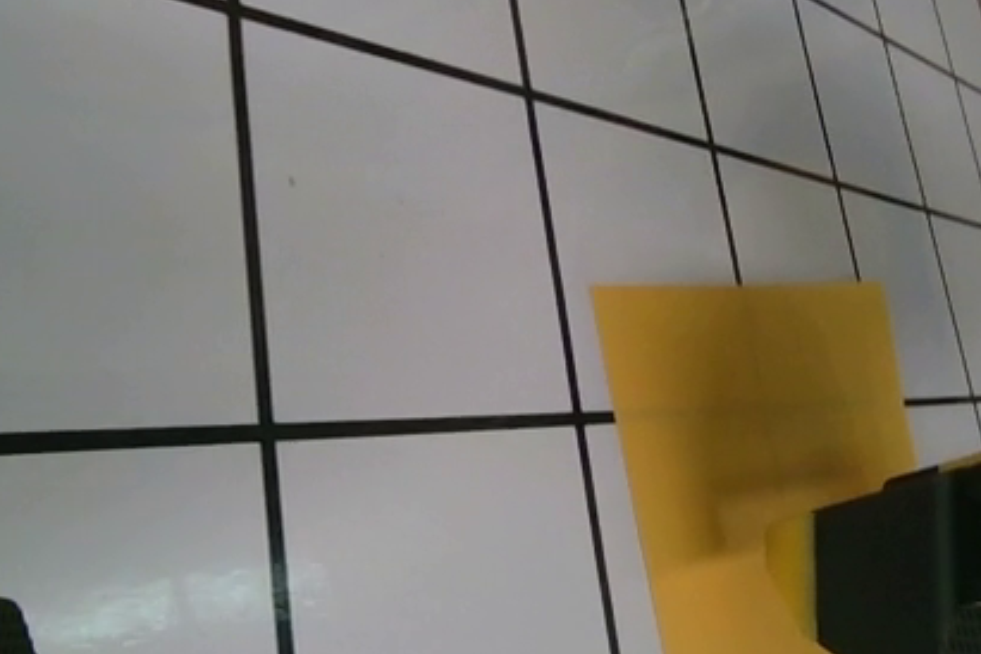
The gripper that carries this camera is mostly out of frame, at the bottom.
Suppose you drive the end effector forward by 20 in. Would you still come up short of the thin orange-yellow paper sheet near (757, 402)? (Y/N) N
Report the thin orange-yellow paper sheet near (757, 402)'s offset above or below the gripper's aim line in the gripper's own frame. 4.3 in down
